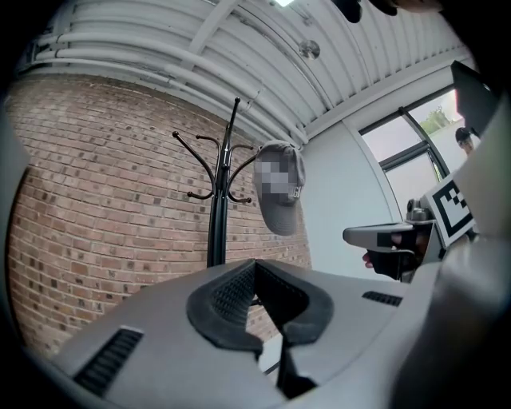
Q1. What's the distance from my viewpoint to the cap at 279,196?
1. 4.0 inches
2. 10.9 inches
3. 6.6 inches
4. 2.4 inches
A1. 2

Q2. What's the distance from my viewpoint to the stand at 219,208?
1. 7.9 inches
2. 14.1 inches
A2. 2

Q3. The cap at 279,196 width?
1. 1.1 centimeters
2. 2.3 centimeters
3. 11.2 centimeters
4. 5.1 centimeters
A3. 3

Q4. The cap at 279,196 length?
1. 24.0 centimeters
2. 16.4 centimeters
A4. 1

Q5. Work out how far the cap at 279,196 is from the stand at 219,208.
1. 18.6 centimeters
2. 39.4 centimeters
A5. 1

